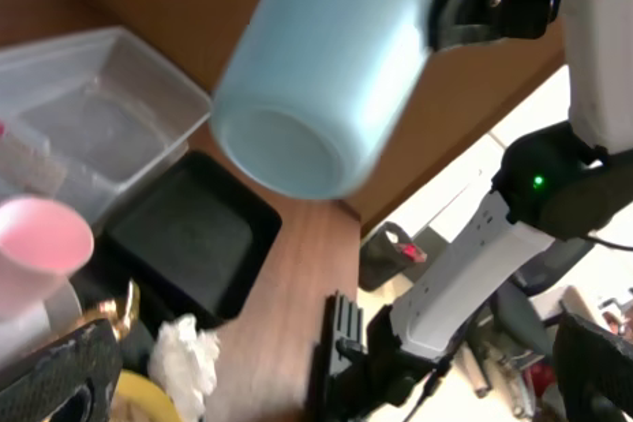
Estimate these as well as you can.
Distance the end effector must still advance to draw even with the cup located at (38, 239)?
The cup located at (38, 239): 23.2 centimeters.

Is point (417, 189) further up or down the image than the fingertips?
In the image, point (417, 189) appears further up.

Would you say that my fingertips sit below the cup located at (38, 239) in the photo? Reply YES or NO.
YES.

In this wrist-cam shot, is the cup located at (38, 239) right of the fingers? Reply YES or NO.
NO

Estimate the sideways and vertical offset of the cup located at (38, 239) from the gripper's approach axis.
You'd move 24.6 centimeters to the left and 12.8 centimeters down.

